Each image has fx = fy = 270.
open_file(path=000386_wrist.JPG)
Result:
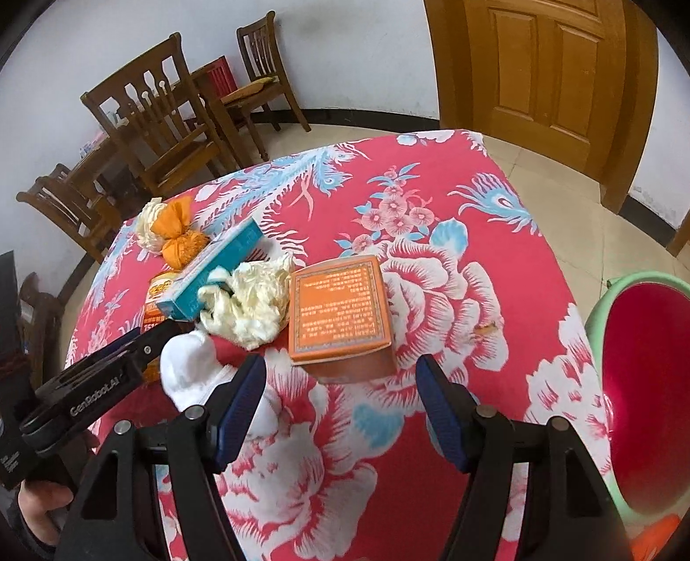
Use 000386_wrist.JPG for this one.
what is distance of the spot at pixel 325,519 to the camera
0.099 m
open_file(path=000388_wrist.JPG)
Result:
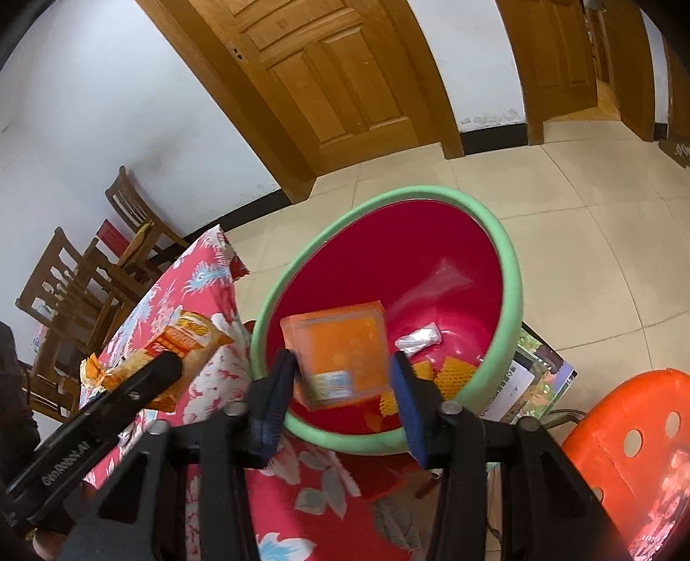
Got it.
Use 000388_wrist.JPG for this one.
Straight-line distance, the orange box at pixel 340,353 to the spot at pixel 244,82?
1.531 m
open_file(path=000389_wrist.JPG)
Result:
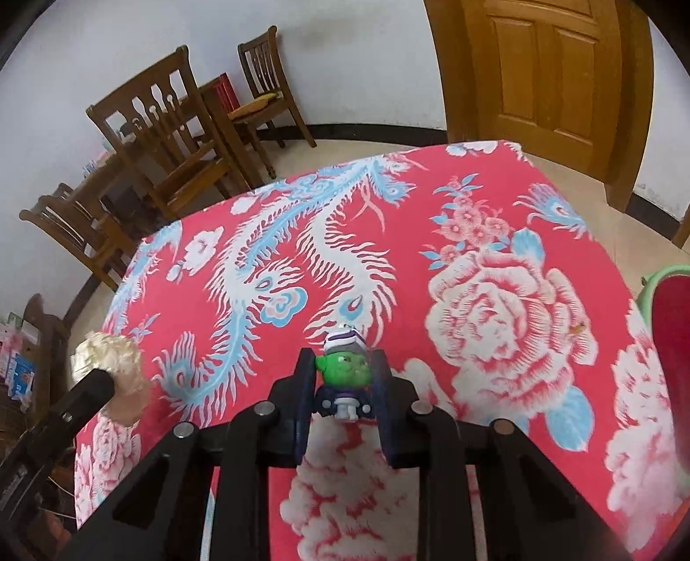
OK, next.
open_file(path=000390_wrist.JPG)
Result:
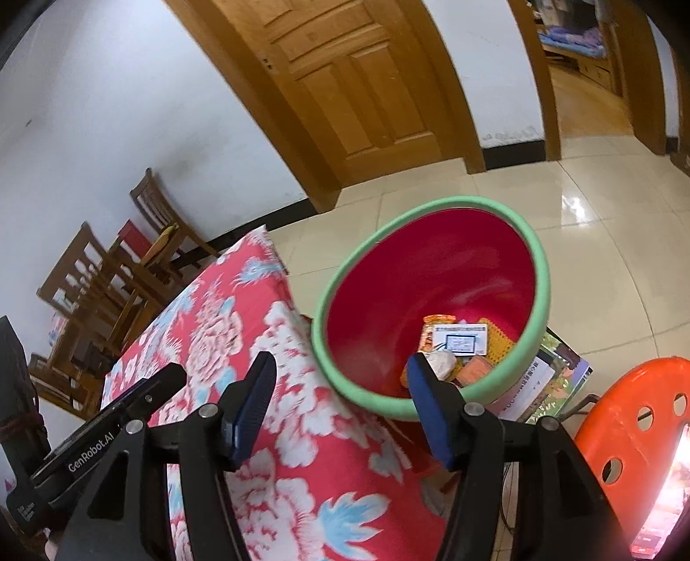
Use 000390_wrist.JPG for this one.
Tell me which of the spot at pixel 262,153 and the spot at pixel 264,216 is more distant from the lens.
the spot at pixel 264,216
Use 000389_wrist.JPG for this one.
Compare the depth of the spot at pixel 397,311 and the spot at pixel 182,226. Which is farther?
the spot at pixel 182,226
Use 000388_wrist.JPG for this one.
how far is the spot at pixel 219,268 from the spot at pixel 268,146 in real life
1.144 m
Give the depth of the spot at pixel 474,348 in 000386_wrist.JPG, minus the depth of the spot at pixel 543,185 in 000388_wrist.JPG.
-0.689 m
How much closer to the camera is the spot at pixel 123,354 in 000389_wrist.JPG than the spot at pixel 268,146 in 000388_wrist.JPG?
1.128 m
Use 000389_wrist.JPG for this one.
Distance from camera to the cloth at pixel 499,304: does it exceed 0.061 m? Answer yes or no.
yes
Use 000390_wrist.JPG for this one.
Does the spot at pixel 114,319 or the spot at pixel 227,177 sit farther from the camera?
the spot at pixel 227,177
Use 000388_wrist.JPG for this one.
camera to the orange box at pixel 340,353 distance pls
0.118 m
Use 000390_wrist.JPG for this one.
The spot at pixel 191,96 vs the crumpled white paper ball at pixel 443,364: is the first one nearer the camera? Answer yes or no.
no
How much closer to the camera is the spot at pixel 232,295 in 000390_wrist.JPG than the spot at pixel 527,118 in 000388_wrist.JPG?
0.497 m
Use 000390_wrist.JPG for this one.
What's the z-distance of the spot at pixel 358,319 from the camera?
0.353 m
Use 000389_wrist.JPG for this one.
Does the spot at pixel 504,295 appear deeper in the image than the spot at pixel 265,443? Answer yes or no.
yes
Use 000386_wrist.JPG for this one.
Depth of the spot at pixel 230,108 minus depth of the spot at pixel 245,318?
1.092 m
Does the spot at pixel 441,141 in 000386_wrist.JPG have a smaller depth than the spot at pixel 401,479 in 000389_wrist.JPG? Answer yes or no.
no
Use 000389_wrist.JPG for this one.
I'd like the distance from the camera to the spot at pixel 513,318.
0.142 m
